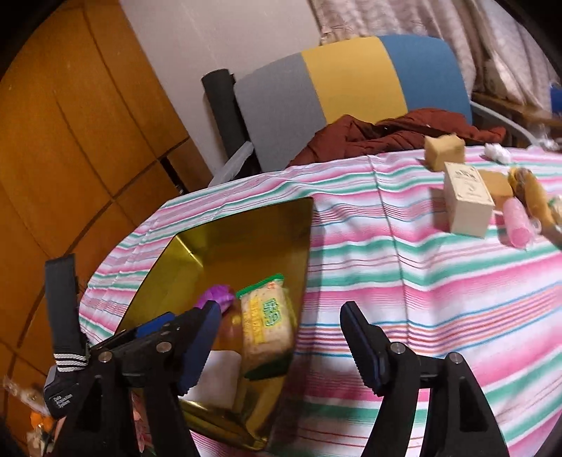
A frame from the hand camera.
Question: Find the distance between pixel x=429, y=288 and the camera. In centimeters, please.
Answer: The depth is 17.7 centimeters.

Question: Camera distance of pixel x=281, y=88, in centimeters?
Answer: Approximately 78.5 centimeters.

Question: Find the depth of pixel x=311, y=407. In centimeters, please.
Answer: The camera is 13.9 centimeters from pixel x=311, y=407.

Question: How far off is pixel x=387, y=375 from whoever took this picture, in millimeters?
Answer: Approximately 62 millimeters.

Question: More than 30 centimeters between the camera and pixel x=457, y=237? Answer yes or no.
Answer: no

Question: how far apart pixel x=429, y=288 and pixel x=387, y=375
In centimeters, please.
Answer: That's roughly 16.0 centimeters.

